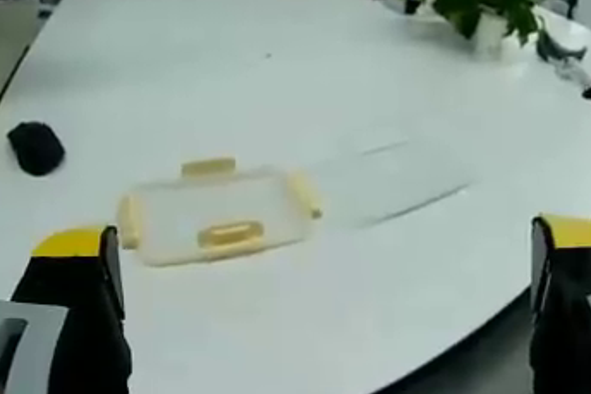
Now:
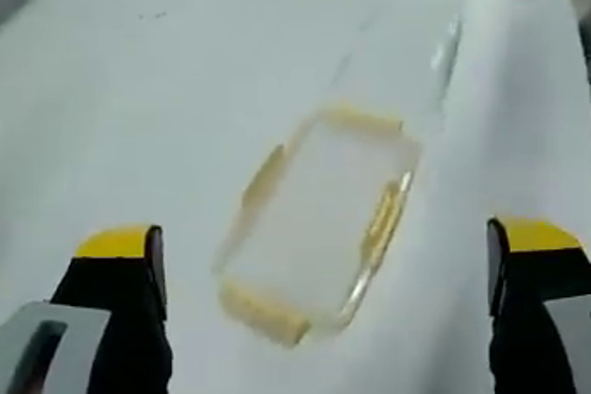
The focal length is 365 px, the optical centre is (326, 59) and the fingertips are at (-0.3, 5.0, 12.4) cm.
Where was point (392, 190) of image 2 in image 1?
[254, 227]
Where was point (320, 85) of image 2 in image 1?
[313, 158]
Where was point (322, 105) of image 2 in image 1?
[290, 169]
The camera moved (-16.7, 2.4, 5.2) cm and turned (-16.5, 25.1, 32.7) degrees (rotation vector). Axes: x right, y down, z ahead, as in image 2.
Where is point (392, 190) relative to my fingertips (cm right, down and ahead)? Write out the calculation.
In image 1: (254, 227)
Lens distortion: large, but it has little effect on this depth
Without the rotation = (254, 227) rotated by (16.5, -25.1, -32.7) degrees = (172, 187)
Parallax in x = 172 - 392 = -220 px
Pixels from centre = 172 - 326 = -154 px
Depth = (focal length · move right - pixels from centre · move ahead) / parallax = (365 · (-16.7) - (-154) · 5.2) / (-220) = (-6095.5 - (-800.8)) / (-220) = -5294.7 / (-220) = 24.1 cm
Right of the camera ≈ 4.6 cm
Down from the camera ≈ 9.2 cm
Offset = (right, down, depth) - fingertips = (4.6, 9.2, 24.1) - (-0.3, 5.0, 12.4) = (4.9, 4.2, 11.7) cm
Between the fingers? no
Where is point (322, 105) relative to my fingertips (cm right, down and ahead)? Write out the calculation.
In image 1: (290, 169)
Lens distortion: small
Without the rotation = (290, 169) rotated by (16.5, -25.1, -32.7) degrees = (169, 120)
Parallax in x = 169 - 322 = -153 px
Pixels from centre = 169 - 326 = -157 px
Depth = (focal length · move right - pixels from centre · move ahead) / parallax = (365 · (-16.7) - (-157) · 5.2) / (-153) = (-6095.5 - (-816.4)) / (-153) = -5279.1 / (-153) = 34.5 cm
Right of the camera = (x - centre x) · depth / focal length = (322 - 326) · 34.5 / 365 = -0.4 cm
Down from the camera = (y - centre y) · depth / focal length = (105 - 59) · 34.5 / 365 = 4.3 cm
Offset = (right, down, depth) - fingertips = (-0.4, 4.3, 34.5) - (-0.3, 5.0, 12.4) = (-0.1, -0.7, 22.1) cm
Between the fingers? no
